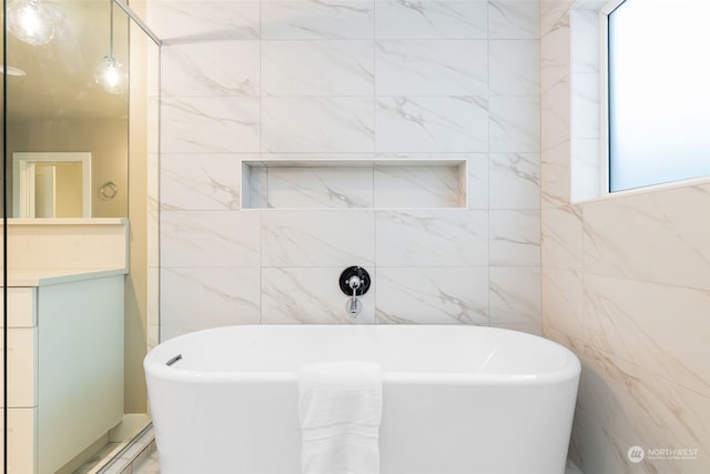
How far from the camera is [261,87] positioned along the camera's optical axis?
2193mm

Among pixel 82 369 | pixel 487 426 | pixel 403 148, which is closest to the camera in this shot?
pixel 487 426

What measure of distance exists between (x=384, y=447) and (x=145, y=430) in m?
1.39

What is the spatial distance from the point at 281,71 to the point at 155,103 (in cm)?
70

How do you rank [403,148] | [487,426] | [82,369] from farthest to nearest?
[403,148] → [82,369] → [487,426]

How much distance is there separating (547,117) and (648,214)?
3.00ft

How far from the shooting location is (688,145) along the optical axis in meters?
1.38

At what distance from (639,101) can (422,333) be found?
1.39m

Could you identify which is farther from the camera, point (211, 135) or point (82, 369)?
point (211, 135)

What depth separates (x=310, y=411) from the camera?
4.19 feet

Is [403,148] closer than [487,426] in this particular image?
No

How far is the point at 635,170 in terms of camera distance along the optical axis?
168 centimetres

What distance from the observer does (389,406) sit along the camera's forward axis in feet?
4.23

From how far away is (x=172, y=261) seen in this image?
2.19 m

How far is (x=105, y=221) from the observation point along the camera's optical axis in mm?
1931

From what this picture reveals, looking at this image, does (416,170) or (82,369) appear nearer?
(82,369)

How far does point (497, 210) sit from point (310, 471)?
156cm

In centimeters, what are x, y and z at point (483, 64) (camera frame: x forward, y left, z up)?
(219, -69, 93)

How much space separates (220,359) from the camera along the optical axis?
1976 millimetres

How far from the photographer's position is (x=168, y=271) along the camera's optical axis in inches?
86.3

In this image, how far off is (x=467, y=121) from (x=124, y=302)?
6.64 ft

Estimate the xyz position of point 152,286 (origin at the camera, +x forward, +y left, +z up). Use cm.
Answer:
(216, 108, -27)

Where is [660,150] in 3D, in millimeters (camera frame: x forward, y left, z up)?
(1511, -1137, 322)
